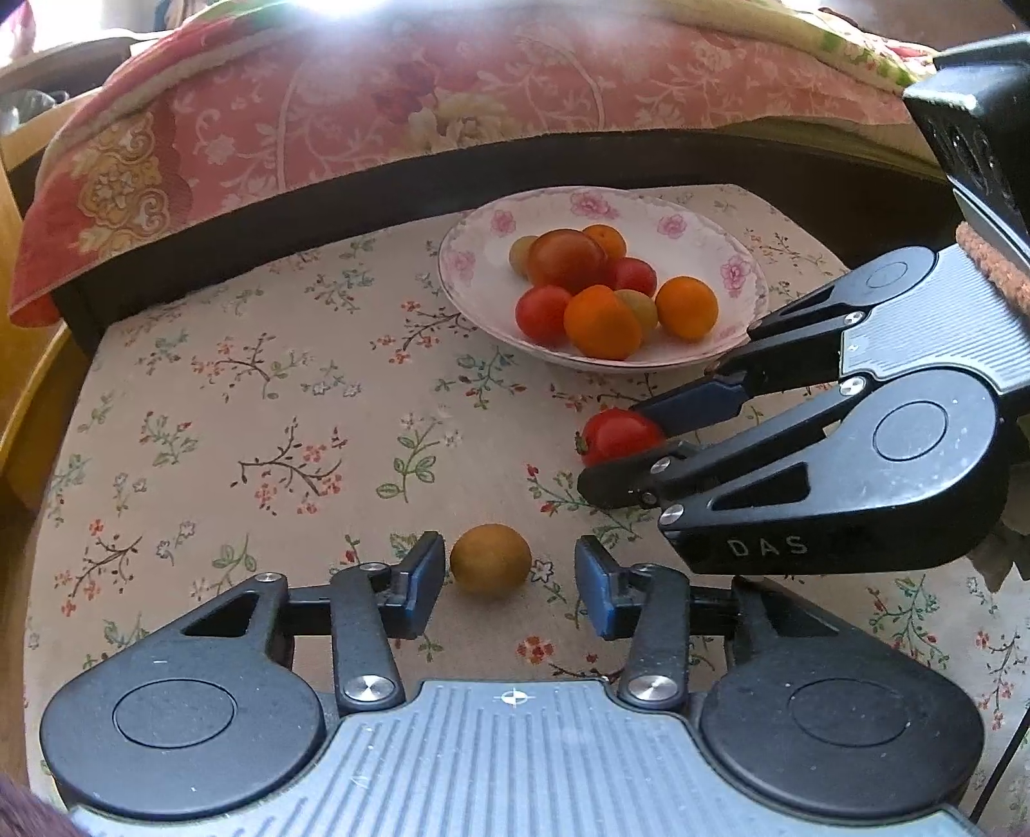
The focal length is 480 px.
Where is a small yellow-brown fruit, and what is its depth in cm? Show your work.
Position in the image: (491, 559)
Endpoints: (484, 595), (496, 523)
Size in the image = √((496 − 484)² + (595 − 523)²) = 73 px
True size ≈ 2.5 cm
Depth = focal length × true size ÷ size in the image = 480 × 2.5 ÷ 73 = 16.4 cm
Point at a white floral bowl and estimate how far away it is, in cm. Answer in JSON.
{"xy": [663, 234], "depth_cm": 29.4}
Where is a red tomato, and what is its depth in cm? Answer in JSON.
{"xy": [613, 434], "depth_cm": 18.1}
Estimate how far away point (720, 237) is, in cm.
26.9
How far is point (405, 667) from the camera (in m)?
0.149
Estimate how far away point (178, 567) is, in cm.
16.6
